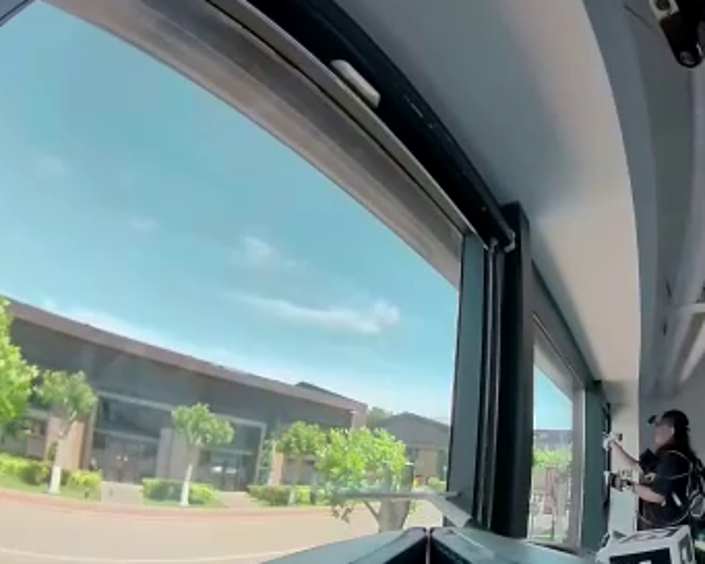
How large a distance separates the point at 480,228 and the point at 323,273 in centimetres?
32.7

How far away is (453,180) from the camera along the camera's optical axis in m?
0.510

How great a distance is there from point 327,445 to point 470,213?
0.458 metres

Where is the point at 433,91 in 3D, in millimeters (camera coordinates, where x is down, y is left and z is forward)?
(-345, -125, 539)

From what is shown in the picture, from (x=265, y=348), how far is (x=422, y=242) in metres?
0.365

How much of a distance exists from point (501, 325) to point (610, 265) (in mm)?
530

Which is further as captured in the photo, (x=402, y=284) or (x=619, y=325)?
(x=619, y=325)

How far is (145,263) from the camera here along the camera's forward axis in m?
0.314

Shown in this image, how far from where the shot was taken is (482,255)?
2.061ft

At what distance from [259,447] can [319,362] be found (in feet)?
0.427

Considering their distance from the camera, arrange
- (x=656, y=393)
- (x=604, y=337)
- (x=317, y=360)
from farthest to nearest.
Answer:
(x=656, y=393), (x=604, y=337), (x=317, y=360)

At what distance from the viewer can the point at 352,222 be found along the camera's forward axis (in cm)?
50.6

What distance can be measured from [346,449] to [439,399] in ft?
0.713

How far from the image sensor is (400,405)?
462mm

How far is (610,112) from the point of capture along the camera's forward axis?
0.433 metres

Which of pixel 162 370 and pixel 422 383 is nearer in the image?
pixel 162 370

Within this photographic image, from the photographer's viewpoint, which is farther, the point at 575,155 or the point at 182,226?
the point at 575,155

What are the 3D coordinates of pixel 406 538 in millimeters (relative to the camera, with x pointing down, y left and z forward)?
(81, -14, 77)

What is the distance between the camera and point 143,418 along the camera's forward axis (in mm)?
270

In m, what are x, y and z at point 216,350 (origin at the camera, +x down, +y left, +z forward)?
(0.067, 0.149, 0.333)

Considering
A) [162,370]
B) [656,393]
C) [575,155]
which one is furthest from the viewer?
[656,393]

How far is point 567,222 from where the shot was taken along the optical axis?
2.236 feet

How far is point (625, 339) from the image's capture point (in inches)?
41.97
